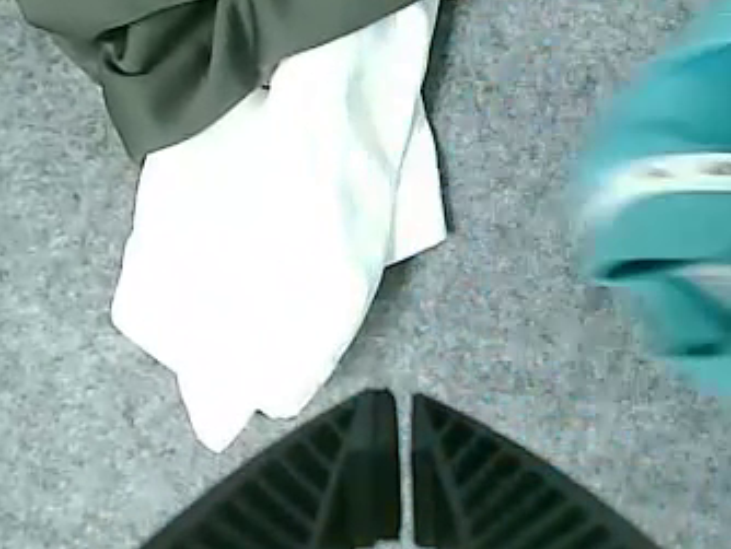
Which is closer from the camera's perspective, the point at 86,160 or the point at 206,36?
the point at 206,36

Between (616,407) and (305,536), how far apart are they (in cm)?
16.6

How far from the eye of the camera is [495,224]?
0.849ft

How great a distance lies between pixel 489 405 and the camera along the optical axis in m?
0.260

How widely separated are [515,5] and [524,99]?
0.025 m

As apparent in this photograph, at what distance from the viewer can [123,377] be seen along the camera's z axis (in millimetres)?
279

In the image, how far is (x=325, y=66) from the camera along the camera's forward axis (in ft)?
0.781

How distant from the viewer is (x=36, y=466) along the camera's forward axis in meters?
0.284

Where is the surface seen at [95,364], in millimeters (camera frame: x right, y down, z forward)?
(-74, 25, 280)

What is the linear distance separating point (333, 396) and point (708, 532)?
0.104 m

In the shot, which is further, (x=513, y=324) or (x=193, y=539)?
(x=513, y=324)

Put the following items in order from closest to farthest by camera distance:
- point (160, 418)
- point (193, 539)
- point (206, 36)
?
point (193, 539) → point (206, 36) → point (160, 418)

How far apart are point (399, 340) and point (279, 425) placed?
0.040 meters

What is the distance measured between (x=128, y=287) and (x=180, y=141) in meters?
0.038

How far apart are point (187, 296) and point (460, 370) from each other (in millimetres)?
73

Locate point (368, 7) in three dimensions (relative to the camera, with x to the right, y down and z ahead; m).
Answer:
(0.001, -0.062, 0.229)

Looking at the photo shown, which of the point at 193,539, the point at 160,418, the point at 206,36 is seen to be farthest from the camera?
the point at 160,418

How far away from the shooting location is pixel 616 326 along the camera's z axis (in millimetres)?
254

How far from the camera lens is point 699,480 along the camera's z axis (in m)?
0.250

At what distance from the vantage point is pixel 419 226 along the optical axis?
0.256 m

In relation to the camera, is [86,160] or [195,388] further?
[86,160]

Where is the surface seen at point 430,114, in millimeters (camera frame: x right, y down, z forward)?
(17, -42, 261)

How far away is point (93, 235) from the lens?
0.279 meters
